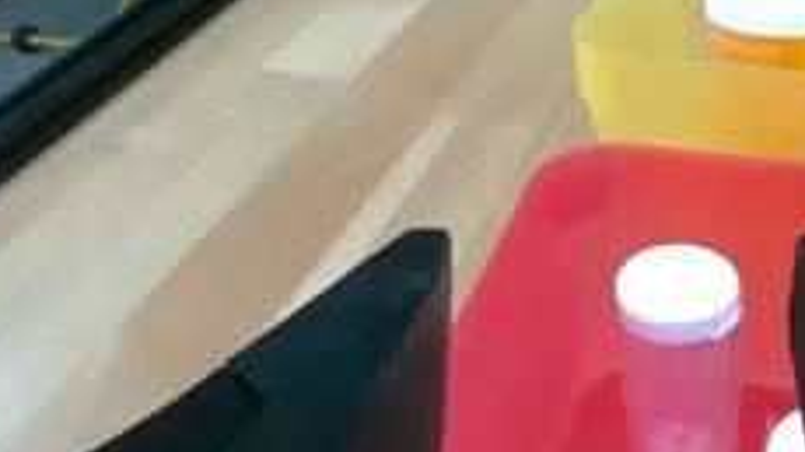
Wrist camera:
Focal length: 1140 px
Tell me the width of the white cap at (673, 278) in the real world. I need it in mm. Digits only. 26
what depth is the white cap at (673, 278) at
I need it in mm. Digits only. 247
